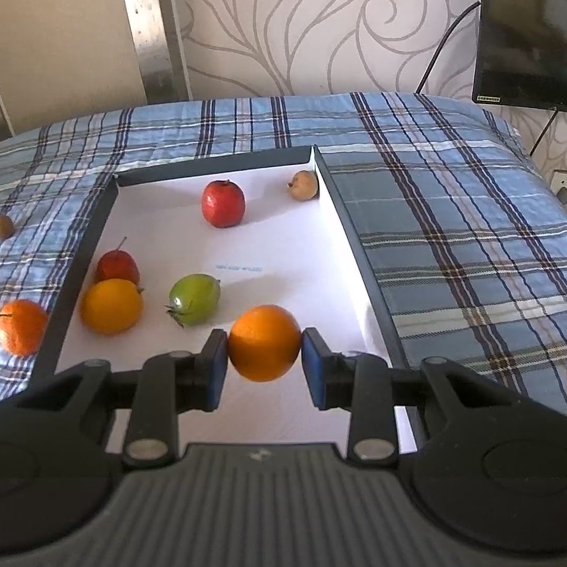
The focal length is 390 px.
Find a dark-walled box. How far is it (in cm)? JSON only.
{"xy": [88, 256], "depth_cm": 24.4}
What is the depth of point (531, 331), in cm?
19.0
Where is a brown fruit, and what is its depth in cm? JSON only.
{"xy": [304, 185], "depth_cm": 30.1}
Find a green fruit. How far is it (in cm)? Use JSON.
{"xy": [194, 299], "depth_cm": 21.2}
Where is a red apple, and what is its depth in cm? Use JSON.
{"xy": [223, 203], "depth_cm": 27.9}
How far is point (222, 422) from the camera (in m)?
0.177
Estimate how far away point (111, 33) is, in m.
0.478
